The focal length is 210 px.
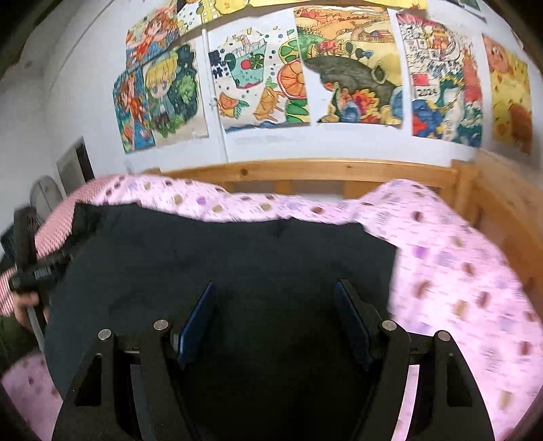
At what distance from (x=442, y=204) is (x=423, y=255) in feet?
0.402

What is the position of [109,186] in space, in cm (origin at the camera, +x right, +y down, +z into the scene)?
(-34.5, -9.1, 33.5)

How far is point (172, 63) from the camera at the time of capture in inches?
18.55

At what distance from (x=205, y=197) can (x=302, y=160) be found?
10.36 inches

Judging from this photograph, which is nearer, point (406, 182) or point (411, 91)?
point (406, 182)

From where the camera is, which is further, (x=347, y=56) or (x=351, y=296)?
(x=347, y=56)

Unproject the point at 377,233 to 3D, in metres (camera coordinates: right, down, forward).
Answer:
(0.119, 0.004, 0.218)

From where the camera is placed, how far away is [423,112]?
1.219ft

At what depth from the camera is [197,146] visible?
2.048 ft

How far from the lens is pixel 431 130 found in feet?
1.272

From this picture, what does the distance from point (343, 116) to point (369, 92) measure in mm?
101

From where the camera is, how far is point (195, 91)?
51.6 cm

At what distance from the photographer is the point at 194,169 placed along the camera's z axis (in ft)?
1.978

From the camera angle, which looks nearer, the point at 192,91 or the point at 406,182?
the point at 406,182

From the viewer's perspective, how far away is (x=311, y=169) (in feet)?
1.638

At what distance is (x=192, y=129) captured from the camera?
0.593 metres

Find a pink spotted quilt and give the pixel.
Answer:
(458, 271)

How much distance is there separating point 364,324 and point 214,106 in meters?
0.649
